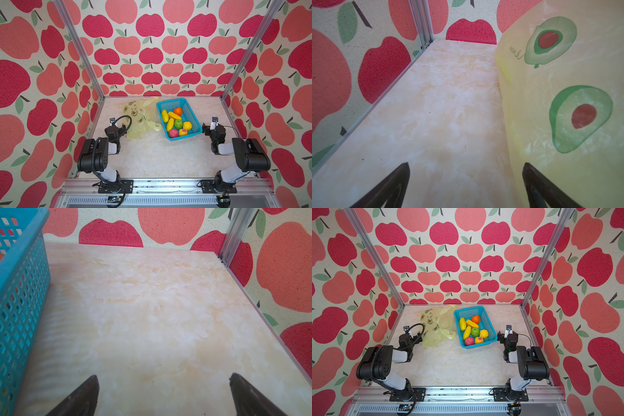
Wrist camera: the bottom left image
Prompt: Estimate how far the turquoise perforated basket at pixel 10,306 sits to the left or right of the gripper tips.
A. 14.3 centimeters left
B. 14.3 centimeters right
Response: A.

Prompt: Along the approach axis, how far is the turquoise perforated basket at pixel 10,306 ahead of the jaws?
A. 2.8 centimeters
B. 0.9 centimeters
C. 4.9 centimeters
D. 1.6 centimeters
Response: C.

